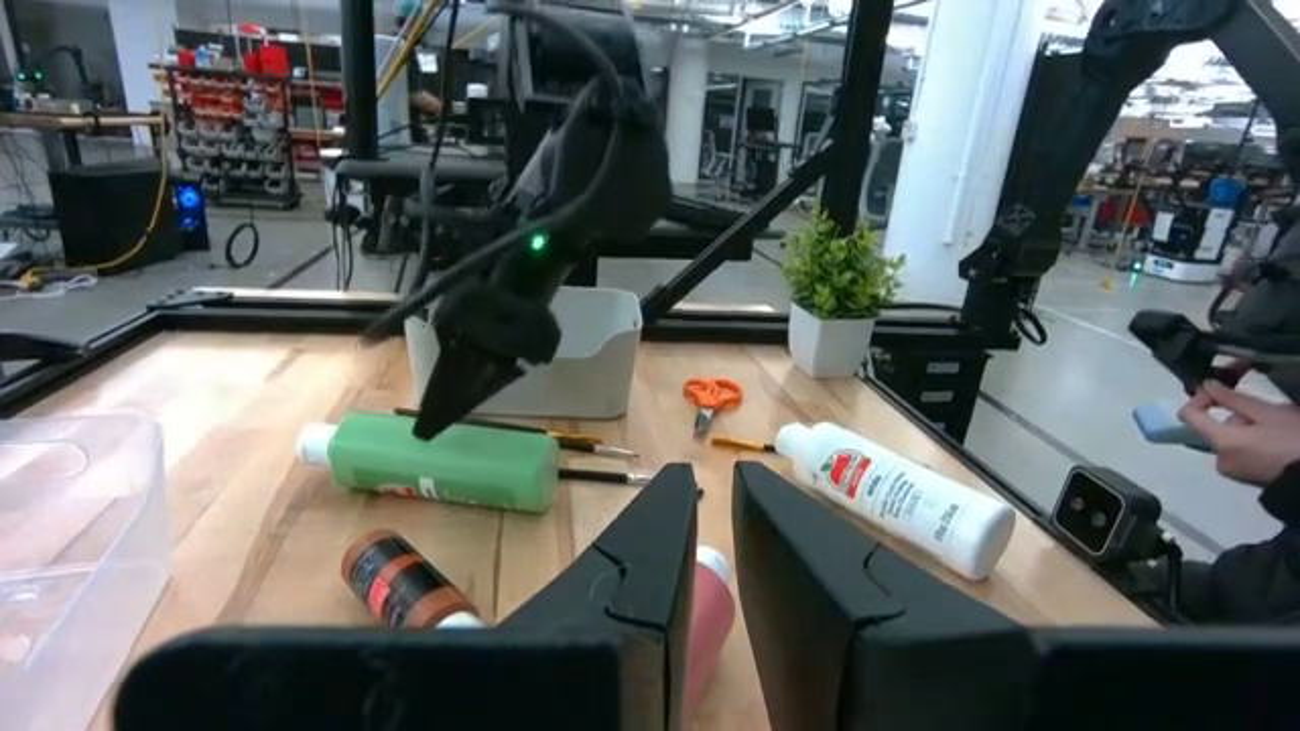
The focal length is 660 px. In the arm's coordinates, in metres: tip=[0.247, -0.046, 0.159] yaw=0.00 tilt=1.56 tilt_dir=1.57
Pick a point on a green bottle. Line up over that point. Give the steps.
Green bottle: pixel (490, 468)
Going straight down, the gripper lands: below the picture
Gap right in the picture ≈ -0.096 m
Gap up in the picture ≈ 0.242 m
Picture right, in the arm's axes = (cos(yaw), sin(yaw)) = (cos(0.00), sin(0.00)) = (1.000, 0.000)
Picture up, in the arm's axes = (-sin(yaw), cos(yaw)) = (0.000, 1.000)
Move = gap right * picture right + gap up * picture up = -0.096 * (1.000, 0.000) + 0.242 * (0.000, 1.000) = (-0.096, 0.242) m
New position = tip + move = (0.247, -0.046) + (-0.096, 0.242) = (0.151, 0.196) m
Distance to move = sqrt((-0.096)^2 + 0.242^2) = 0.260 m
Lined up to begin with (within 0.02 m)? 0.260 >= 0.02, so no
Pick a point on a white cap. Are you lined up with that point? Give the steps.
White cap: pixel (317, 433)
Going straight down, the gripper lands: below the picture
Gap right in the picture ≈ -0.210 m
Gap up in the picture ≈ 0.271 m
Picture right, in the arm's axes = (cos(yaw), sin(yaw)) = (cos(0.00), sin(0.00)) = (1.000, 0.000)
Picture up, in the arm's axes = (-sin(yaw), cos(yaw)) = (0.000, 1.000)
Move = gap right * picture right + gap up * picture up = -0.210 * (1.000, 0.000) + 0.271 * (0.000, 1.000) = (-0.210, 0.271) m
New position = tip + move = (0.247, -0.046) + (-0.210, 0.271) = (0.037, 0.225) m
Distance to move = sqrt((-0.210)^2 + 0.271^2) = 0.343 m
Lined up (within 0.02 m)? 0.343 >= 0.02, so no
